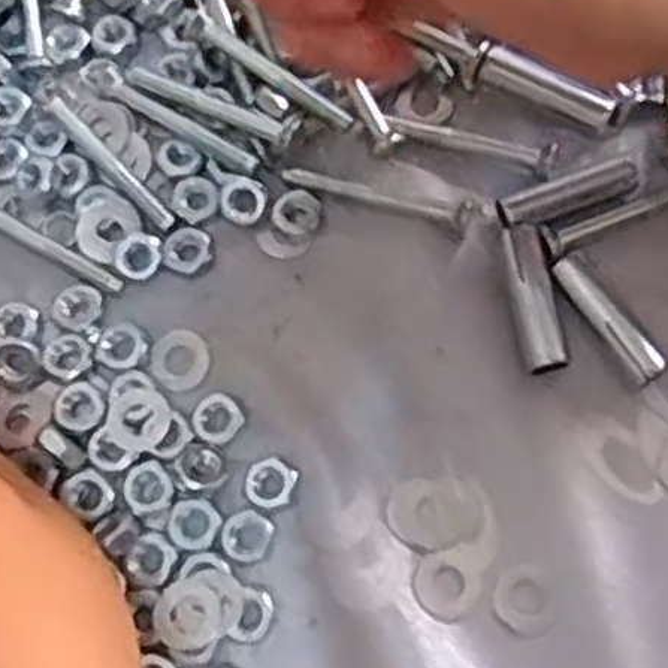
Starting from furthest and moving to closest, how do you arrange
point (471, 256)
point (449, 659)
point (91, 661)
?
point (471, 256), point (449, 659), point (91, 661)

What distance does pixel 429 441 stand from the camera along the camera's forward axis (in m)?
0.282

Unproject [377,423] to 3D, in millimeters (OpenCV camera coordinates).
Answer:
(11, 23, 285)

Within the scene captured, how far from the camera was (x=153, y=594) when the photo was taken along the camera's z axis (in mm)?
276

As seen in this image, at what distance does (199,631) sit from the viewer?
271 mm

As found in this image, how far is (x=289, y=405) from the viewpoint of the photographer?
0.950ft

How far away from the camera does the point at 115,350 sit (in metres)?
0.299

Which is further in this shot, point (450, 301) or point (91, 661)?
point (450, 301)

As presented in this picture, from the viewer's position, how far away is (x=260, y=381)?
11.55 inches

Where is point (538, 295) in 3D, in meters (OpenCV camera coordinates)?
(0.054, -0.010, 0.283)

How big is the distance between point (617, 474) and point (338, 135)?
4.80 inches

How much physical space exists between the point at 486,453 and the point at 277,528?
0.186 ft

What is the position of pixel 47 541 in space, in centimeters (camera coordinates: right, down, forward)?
(-6.2, 4.5, 24.2)

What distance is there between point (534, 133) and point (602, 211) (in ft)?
0.106

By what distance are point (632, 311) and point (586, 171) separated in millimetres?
42

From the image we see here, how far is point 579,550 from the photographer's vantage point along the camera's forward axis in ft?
0.893

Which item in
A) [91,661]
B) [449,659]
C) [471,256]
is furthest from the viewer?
[471,256]

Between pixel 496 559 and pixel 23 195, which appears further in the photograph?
pixel 23 195

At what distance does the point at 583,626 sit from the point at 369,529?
5.8cm

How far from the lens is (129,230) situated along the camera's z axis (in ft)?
0.998

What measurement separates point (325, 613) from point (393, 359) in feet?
0.219

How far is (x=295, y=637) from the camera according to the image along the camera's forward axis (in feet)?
0.894
